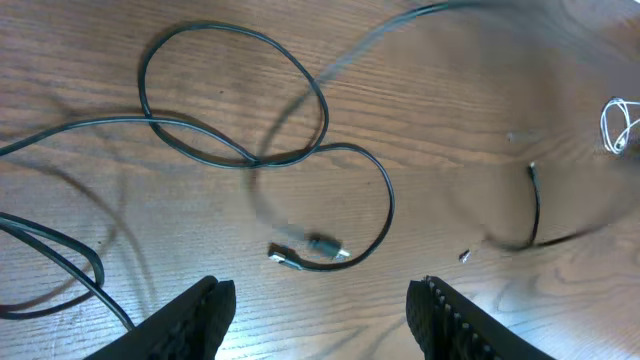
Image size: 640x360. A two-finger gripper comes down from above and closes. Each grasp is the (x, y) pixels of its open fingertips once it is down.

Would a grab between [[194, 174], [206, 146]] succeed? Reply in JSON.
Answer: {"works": true}

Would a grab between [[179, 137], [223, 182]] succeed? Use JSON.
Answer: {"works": false, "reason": "slips"}

